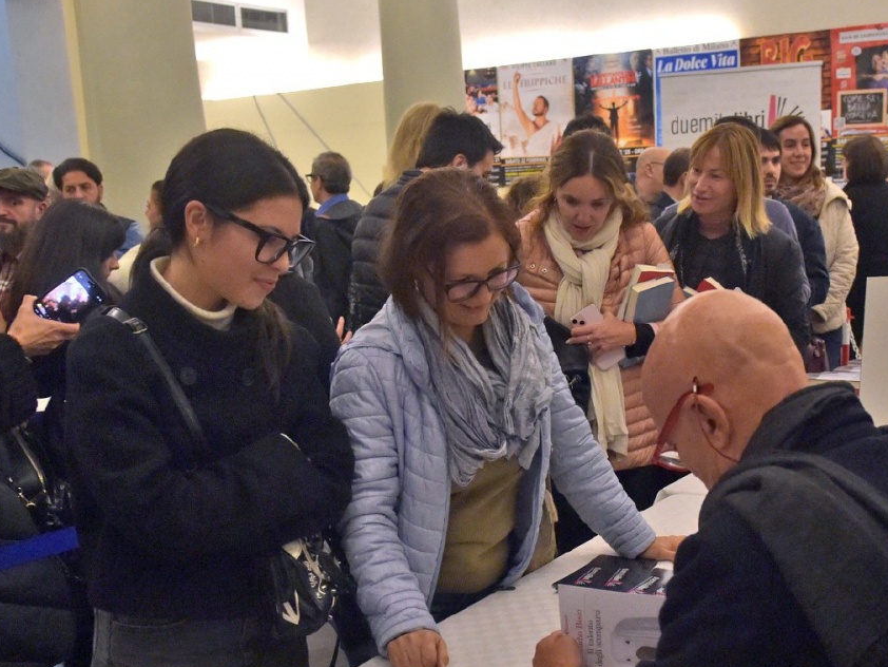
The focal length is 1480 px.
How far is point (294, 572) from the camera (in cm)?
212.2
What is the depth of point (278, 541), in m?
2.085
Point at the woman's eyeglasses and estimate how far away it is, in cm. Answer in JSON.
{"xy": [268, 240], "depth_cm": 203.0}
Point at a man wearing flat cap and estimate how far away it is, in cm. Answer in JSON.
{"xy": [10, 225], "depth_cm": 430.2}
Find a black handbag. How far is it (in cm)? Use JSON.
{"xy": [300, 557], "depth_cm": 213.5}
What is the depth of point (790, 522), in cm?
149.1
